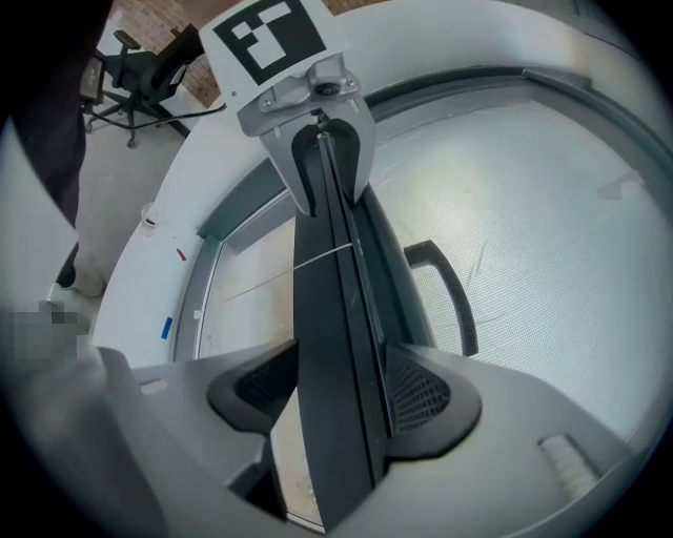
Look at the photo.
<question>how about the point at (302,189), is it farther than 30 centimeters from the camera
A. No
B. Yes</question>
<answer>A</answer>
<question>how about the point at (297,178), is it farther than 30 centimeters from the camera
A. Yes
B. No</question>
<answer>B</answer>
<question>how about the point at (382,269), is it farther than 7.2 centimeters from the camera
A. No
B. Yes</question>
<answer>B</answer>
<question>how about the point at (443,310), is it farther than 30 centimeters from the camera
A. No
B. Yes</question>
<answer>A</answer>
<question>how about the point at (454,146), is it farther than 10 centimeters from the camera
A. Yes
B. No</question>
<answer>A</answer>
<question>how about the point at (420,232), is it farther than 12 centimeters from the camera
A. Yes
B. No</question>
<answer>A</answer>
